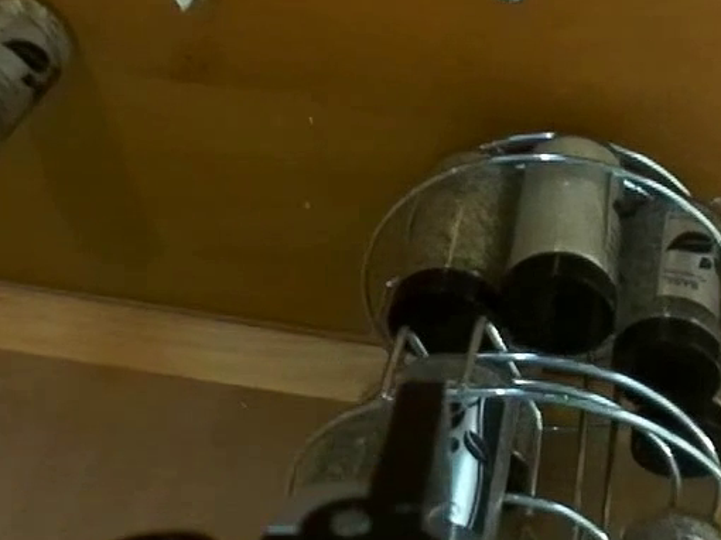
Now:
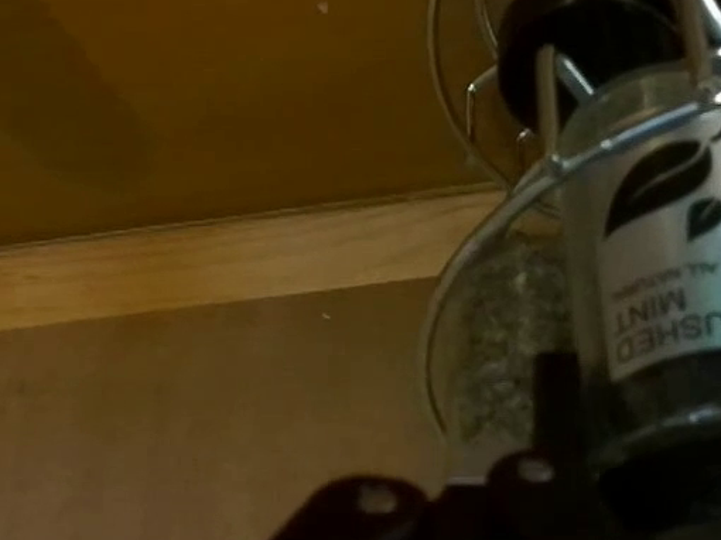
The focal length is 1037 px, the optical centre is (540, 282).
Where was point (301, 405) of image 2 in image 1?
[208, 464]
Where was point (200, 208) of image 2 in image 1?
[178, 300]
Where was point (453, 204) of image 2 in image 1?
[358, 349]
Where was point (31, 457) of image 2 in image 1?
[6, 448]
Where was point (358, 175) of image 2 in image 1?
[297, 311]
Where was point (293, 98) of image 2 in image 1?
[268, 251]
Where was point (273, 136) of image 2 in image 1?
[246, 270]
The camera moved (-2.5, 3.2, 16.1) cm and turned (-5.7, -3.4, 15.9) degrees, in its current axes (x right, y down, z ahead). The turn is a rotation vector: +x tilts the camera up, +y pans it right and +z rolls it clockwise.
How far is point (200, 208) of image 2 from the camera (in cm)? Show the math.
Same point in image 1: (178, 300)
Lens distortion: small
Without the rotation = (178, 300) rotated by (5.7, 3.4, -15.9) degrees = (250, 287)
Parallax in y = 287 - 208 = 79 px
Pixels from centre = 287 - 282 = 5 px
Depth = (focal length * move down - pixels from centre * move ahead) / parallax = (1037 * 3.2 - 5 * 16.1) / 79 = (3318.4 - 80.5) / 79 = 3237.9 / 79 = 41.0 cm
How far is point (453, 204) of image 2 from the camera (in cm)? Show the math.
Same point in image 1: (358, 349)
Lens distortion: small
Without the rotation = (358, 349) rotated by (5.7, 3.4, -15.9) degrees = (431, 285)
Parallax in y = 285 - 204 = 81 px
Pixels from centre = 285 - 282 = 3 px
Depth = (focal length * move down - pixels from centre * move ahead) / parallax = (1037 * 3.2 - 3 * 16.1) / 81 = (3318.4 - 48.3) / 81 = 3270.1 / 81 = 40.4 cm
